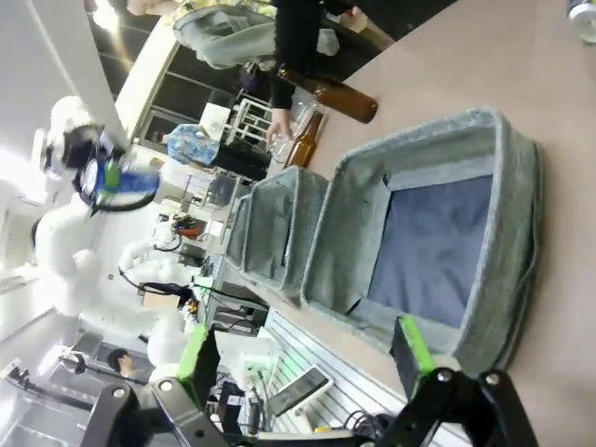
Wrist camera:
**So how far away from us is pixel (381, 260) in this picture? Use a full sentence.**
The z-distance from the camera to pixel (381, 260) is 447 mm.

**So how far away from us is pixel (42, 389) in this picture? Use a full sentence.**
The z-distance from the camera to pixel (42, 389) is 493 mm.

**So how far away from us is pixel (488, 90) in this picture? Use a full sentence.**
The z-distance from the camera to pixel (488, 90) is 337 mm.

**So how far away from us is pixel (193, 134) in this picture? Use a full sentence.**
The z-distance from the camera to pixel (193, 134) is 4655 mm.

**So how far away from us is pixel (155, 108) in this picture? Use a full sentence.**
The z-distance from the camera to pixel (155, 108) is 5097 mm.

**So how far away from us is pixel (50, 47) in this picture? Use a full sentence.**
The z-distance from the camera to pixel (50, 47) is 1886 mm.

